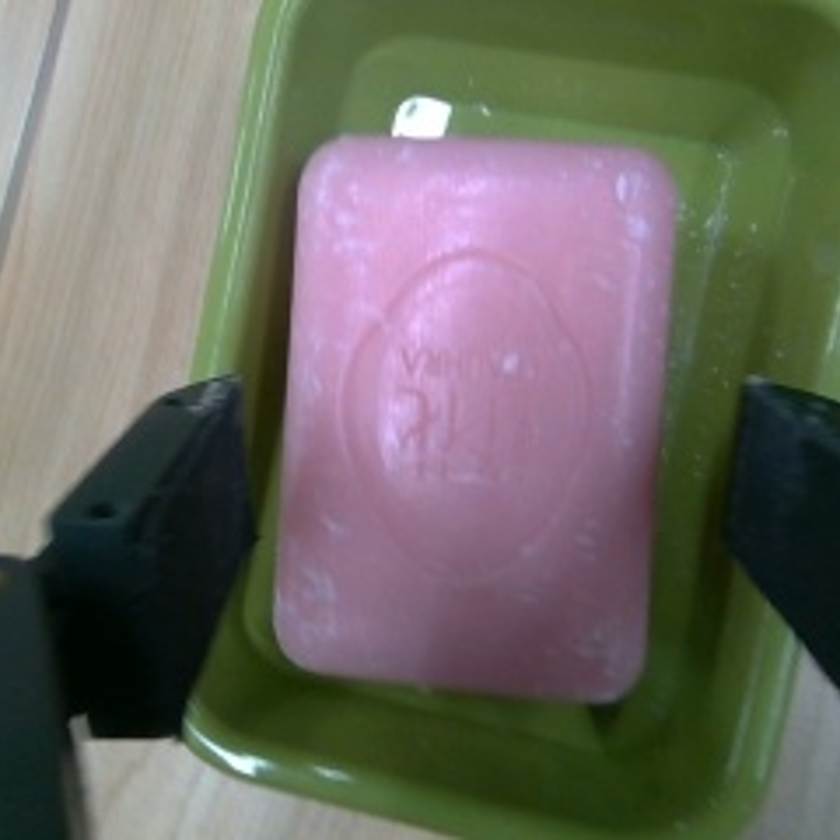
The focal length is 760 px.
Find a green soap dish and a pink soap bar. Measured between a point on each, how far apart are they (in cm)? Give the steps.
Green soap dish: pixel (827, 225), depth ≈ 10.4 cm
Pink soap bar: pixel (477, 404), depth ≈ 9.7 cm
Difference in the image plane ≈ 5.5 cm
Depth difference = 10.4 - 9.7 = 0.7 cm
Distance = sqrt(difference in the image plane^2 + depth difference^2) = sqrt(5.5^2 + 0.7^2) = 5.5 cm
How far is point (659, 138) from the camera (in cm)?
12.2
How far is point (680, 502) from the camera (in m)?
0.122
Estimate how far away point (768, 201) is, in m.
0.117
